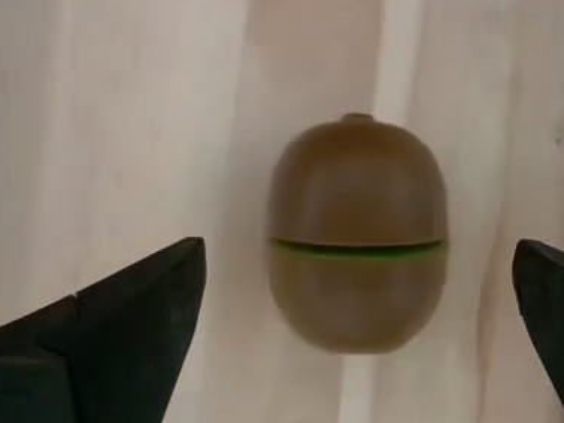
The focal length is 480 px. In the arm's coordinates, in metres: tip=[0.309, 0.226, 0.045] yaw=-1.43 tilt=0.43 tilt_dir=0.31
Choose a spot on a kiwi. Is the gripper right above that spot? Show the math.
Kiwi: at (358, 253)
Going straight down, the gripper lands at: (362, 258)
Error right in the picture: about -0.001 m
Error up in the picture: about 0.001 m
Picture right, in the arm's axes = (cos(yaw), sin(yaw)) = (cos(-1.43), sin(-1.43)) = (0.140, -0.990)
Picture up, in the arm's axes = (-sin(yaw), cos(yaw)) = (0.990, 0.140)
Move = error right * picture right + error up * picture up = -0.001 * (0.140, -0.990) + 0.001 * (0.990, 0.140) = (0.001, 0.001) m
Goal = tip + move = (0.309, 0.226) + (0.001, 0.001) = (0.310, 0.227) m
Distance to move = sqrt(0.001^2 + 0.001^2) = 0.001 m
Lined up (within 0.02 m)? 0.001 < 0.02, so yes
